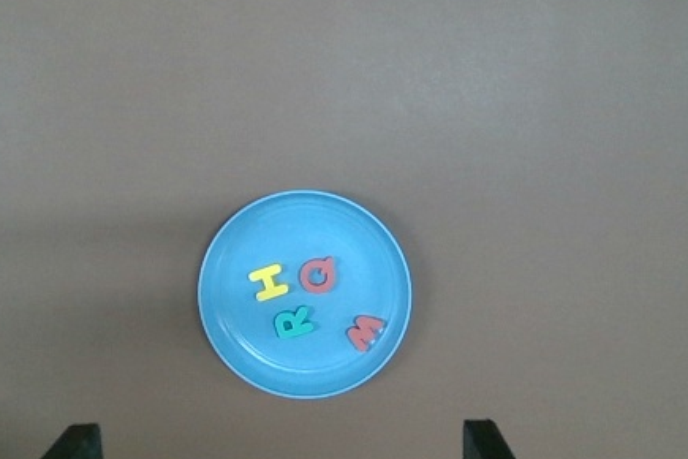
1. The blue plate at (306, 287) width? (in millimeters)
Best guess: 196 mm.
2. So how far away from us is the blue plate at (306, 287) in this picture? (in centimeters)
Somewhere near 58.0 cm.
